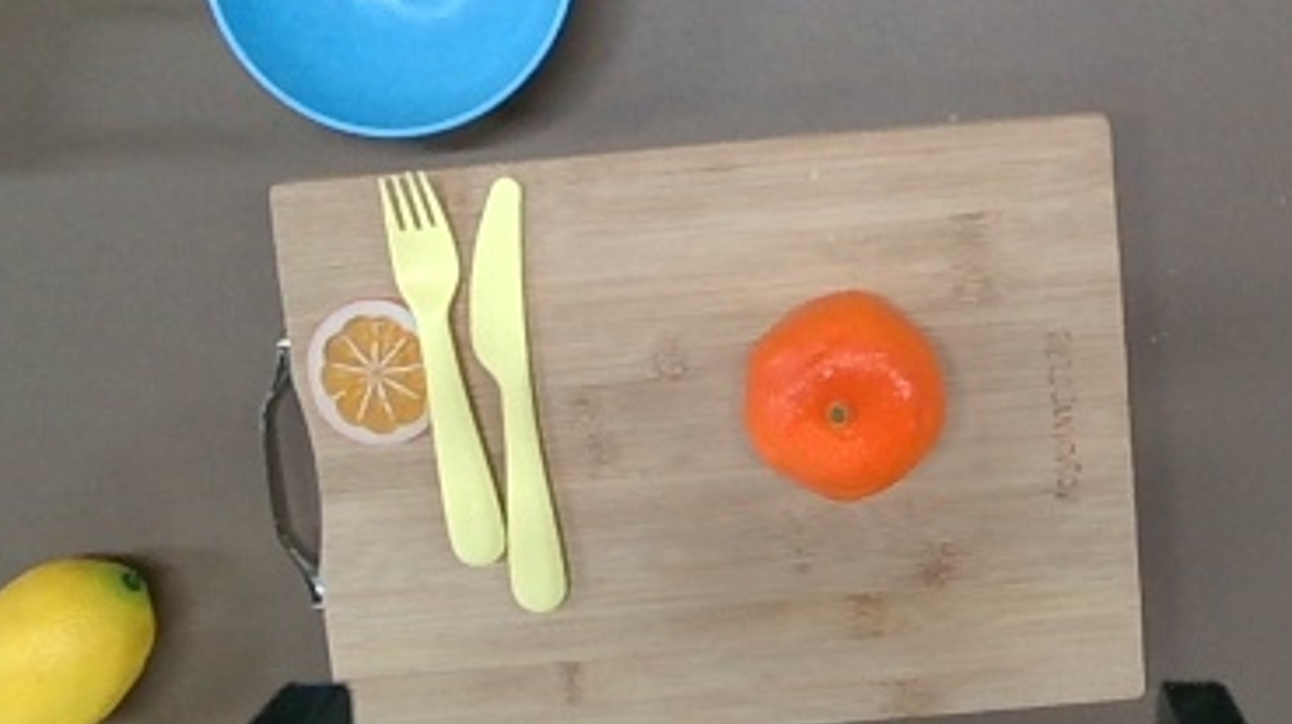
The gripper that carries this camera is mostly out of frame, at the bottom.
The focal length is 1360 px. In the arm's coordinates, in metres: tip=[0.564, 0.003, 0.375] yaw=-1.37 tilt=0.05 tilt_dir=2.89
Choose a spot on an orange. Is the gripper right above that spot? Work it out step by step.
Orange: at (845, 379)
Where the gripper would land: (837, 239)
Gap right in the picture ~ 0.004 m
Gap up in the picture ~ -0.042 m
Picture right, in the arm's axes = (cos(yaw), sin(yaw)) = (cos(-1.37), sin(-1.37)) = (0.199, -0.980)
Picture up, in the arm's axes = (-sin(yaw), cos(yaw)) = (0.980, 0.199)
Move = gap right * picture right + gap up * picture up = 0.004 * (0.199, -0.980) + (-0.042) * (0.980, 0.199) = (-0.040, -0.012) m
New position = tip + move = (0.564, 0.003) + (-0.040, -0.012) = (0.524, -0.009) m
Length of the move = sqrt((-0.040)**2 + (-0.012)**2) = 0.042 m
Lined up (within 0.02 m)? 0.042 >= 0.02, so no
